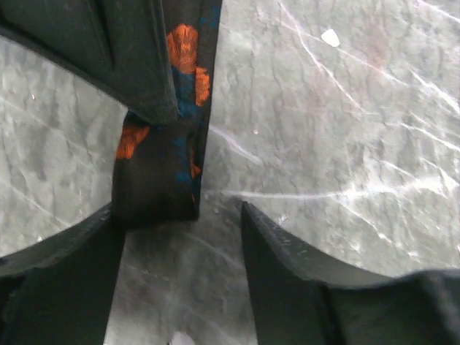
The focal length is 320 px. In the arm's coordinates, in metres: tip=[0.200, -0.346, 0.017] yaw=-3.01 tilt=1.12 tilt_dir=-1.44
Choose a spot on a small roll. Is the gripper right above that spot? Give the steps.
Small roll: at (158, 177)
Where the gripper would land: (184, 208)
Error right in the picture ≈ -0.009 m
Error up in the picture ≈ 0.009 m
Picture right, in the arm's axes = (cos(yaw), sin(yaw)) = (cos(-3.01), sin(-3.01)) = (-0.991, -0.131)
Picture up, in the arm's axes = (-sin(yaw), cos(yaw)) = (0.131, -0.991)
Move = error right · picture right + error up · picture up = -0.009 · (-0.991, -0.131) + 0.009 · (0.131, -0.991) = (0.010, -0.008) m
New position = tip + move = (0.200, -0.346) + (0.010, -0.008) = (0.210, -0.354) m
Distance to move = √(0.010² + (-0.008)²) = 0.013 m
Lined up (within 0.02 m)? 0.013 < 0.02, so yes
